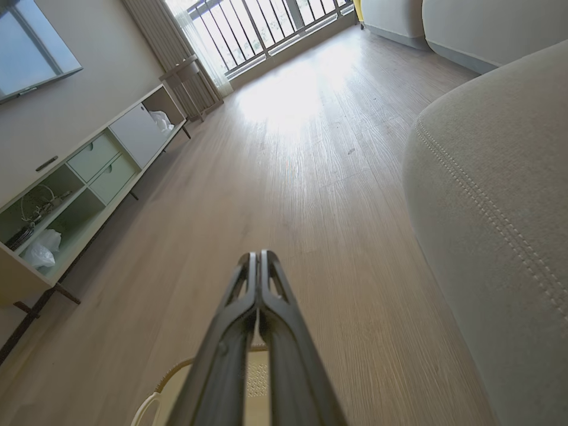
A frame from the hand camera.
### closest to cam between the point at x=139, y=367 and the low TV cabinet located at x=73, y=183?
The point at x=139, y=367 is closer to the camera.

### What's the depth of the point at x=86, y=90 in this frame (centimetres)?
Maybe 184.5 cm.

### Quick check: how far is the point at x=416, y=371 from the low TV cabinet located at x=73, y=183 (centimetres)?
Close to 151.7 cm.

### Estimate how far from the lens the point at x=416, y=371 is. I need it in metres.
The depth is 0.487 m.

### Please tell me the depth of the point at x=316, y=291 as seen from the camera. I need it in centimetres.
68.2 cm, roughly.

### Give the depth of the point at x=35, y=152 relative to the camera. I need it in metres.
Estimated at 1.408 m.

